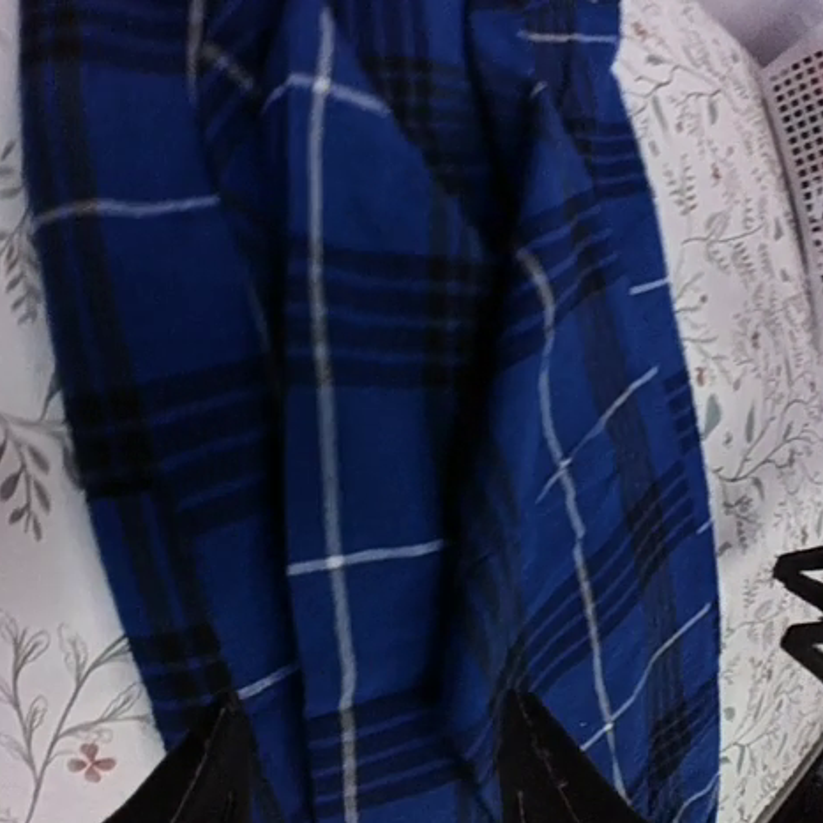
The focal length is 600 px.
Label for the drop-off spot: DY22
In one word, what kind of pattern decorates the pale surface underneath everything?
Floral

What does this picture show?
A crumpled blue plaid cloth with white and dark stripes lies on a pale surface with a leafy floral print, with dark gripper parts at the edges of the view.

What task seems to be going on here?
A gripper seems to be handling a piece of fabric, perhaps to fold or straighten it.

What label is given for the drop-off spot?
The drop-off spot is labelled DY22.

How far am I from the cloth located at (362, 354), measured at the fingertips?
Approx. 91 millimeters.

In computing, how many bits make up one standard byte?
Eight bits

